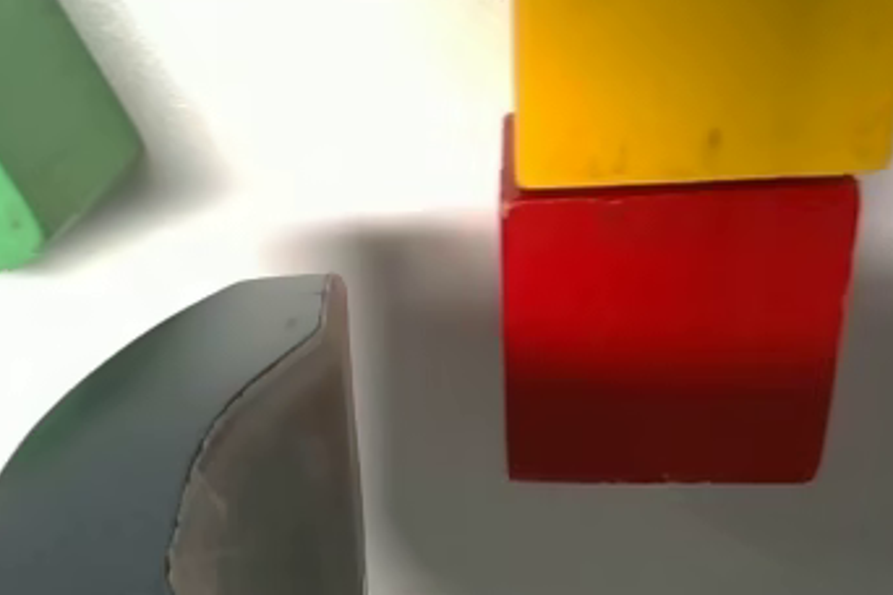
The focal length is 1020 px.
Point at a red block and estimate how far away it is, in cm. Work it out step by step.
Location: (669, 311)
Edges: (501, 299), (842, 323)
Span in the image = sqrt((842 - 501)^2 + (323 - 299)^2) = 342 px
Real span ≈ 4.0 cm
Distance from the camera = focal length * real span / span in the image = 1020 * 4.0 / 342 = 11.9 cm
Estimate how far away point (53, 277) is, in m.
0.177
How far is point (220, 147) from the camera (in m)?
0.161
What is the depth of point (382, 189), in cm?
16.0
